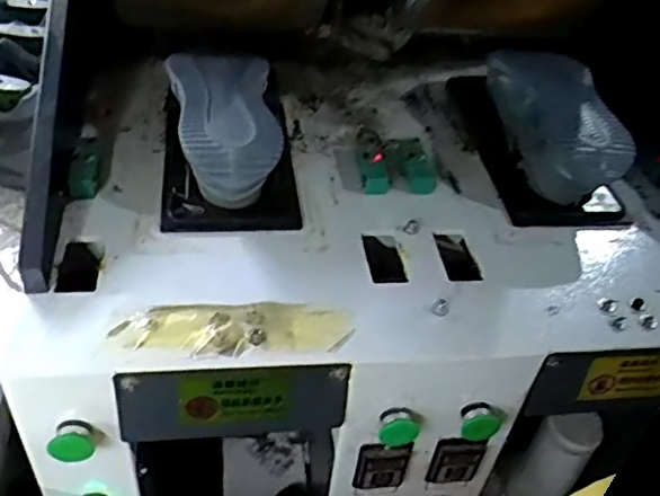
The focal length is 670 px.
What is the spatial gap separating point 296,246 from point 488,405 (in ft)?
0.832

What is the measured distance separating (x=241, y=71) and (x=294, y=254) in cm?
25.7

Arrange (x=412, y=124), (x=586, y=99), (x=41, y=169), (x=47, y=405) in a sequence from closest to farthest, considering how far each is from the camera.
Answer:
1. (x=47, y=405)
2. (x=41, y=169)
3. (x=586, y=99)
4. (x=412, y=124)

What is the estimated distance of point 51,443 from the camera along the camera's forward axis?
0.597 metres

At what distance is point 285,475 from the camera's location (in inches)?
37.53

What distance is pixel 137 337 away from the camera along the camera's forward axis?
1.958 feet

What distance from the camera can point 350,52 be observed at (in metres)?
1.036

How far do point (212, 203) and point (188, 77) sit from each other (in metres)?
0.156

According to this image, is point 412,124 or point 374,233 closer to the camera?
point 374,233

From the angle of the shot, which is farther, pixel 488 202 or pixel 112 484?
pixel 488 202

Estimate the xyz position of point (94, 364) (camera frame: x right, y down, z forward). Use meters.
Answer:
(-0.201, 0.100, 0.576)

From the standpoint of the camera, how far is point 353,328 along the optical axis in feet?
2.069

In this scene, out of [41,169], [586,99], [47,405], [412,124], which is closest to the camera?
[47,405]

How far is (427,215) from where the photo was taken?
763 millimetres

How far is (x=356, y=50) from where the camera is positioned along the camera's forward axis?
3.415 ft

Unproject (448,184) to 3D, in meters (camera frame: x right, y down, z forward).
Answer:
(0.141, -0.076, 0.802)

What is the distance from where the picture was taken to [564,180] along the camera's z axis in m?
0.744

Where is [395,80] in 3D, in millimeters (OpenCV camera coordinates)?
(97, -247, 997)

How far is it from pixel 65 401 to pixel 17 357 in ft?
0.185

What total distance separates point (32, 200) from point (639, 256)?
0.636 m

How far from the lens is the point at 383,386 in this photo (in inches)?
25.14

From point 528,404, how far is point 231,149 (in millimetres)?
394

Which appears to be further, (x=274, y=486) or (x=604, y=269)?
(x=274, y=486)
